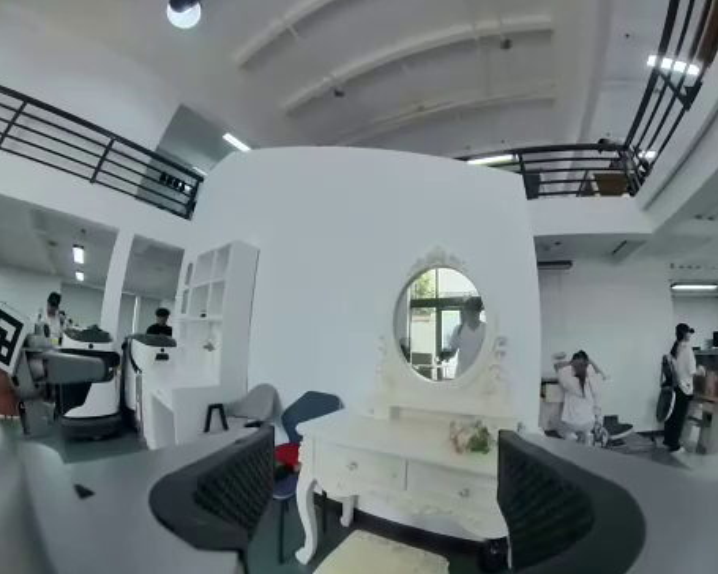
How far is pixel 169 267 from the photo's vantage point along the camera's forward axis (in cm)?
420.5

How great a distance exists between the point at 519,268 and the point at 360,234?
3.055ft

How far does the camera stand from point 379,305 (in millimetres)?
1305

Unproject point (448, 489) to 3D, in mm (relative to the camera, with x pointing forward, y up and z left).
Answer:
(561, -636, -277)

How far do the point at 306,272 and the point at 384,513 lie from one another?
1616 millimetres

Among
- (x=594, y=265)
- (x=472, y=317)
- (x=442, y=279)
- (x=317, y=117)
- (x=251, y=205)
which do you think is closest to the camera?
(x=472, y=317)

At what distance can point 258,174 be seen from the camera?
95.61 inches

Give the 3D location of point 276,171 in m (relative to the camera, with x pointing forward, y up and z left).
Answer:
(2.240, 1.155, 0.815)

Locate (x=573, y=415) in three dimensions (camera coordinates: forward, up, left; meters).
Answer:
(1.802, -1.371, -2.369)

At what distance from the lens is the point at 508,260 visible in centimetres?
102.4

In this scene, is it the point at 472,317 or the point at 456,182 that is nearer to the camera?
the point at 472,317

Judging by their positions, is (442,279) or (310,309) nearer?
(442,279)

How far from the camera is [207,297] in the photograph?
2052 mm

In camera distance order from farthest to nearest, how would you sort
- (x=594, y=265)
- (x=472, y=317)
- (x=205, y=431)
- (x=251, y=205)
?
(x=594, y=265) → (x=251, y=205) → (x=205, y=431) → (x=472, y=317)

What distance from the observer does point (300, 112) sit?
478.9 centimetres

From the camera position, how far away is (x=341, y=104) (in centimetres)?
462.8

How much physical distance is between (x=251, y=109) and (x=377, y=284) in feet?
17.68

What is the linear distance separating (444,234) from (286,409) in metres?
1.42

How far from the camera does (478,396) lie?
92.2cm

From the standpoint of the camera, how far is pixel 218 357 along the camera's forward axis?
168.0 cm

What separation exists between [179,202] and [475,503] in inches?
191.95

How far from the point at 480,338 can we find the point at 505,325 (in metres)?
0.13

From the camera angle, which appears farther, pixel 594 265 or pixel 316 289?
pixel 594 265
